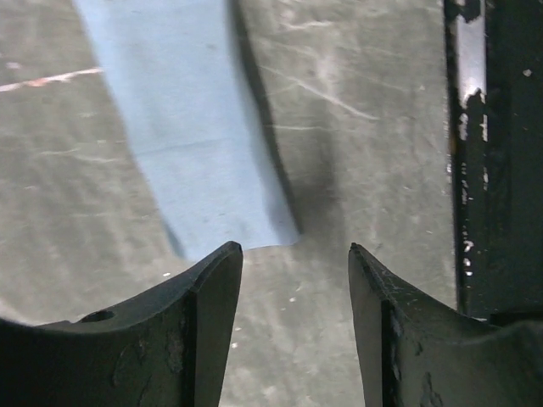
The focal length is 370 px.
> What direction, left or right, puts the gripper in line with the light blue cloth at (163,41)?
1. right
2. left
2.
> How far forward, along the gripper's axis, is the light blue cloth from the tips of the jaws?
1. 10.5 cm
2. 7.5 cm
2.
